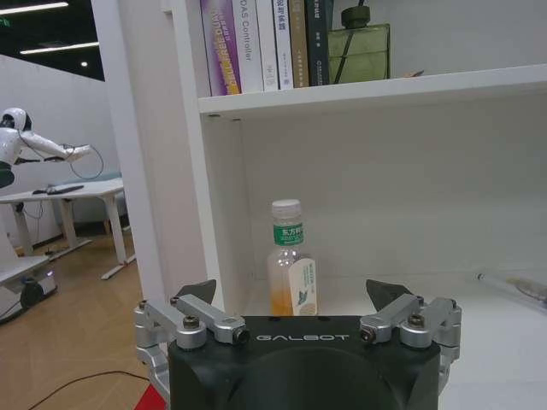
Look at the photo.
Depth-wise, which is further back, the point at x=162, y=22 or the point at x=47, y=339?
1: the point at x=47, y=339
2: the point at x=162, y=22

1

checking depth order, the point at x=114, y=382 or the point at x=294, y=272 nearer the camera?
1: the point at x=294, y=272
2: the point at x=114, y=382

1

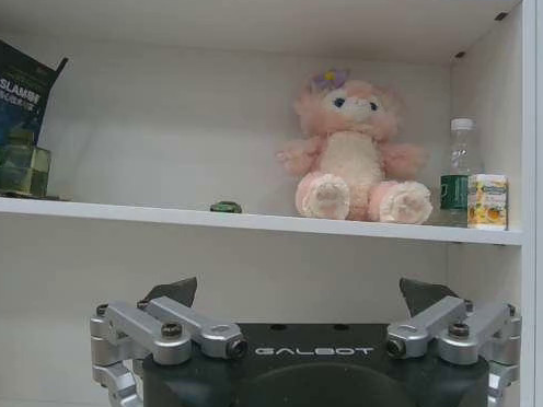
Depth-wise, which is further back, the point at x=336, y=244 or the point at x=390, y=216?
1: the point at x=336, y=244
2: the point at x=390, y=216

1

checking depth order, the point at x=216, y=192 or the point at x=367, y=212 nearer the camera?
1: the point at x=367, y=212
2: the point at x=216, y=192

1

